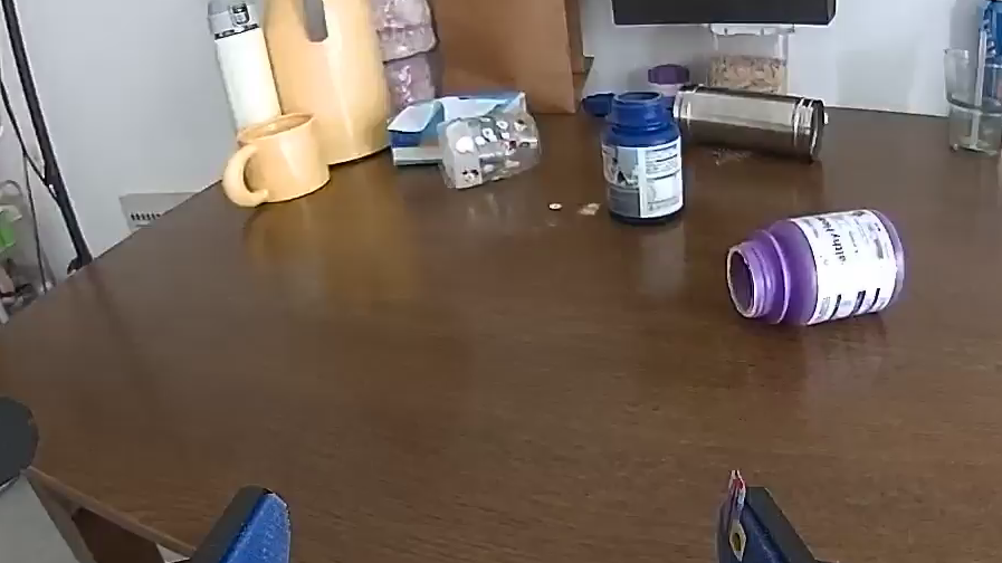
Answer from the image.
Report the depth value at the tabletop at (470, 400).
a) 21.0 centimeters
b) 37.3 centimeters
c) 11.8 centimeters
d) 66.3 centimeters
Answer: b
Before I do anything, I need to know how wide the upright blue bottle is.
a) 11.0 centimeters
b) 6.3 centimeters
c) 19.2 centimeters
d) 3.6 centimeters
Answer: b
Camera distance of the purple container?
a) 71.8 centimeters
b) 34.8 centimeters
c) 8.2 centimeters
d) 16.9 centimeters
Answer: b
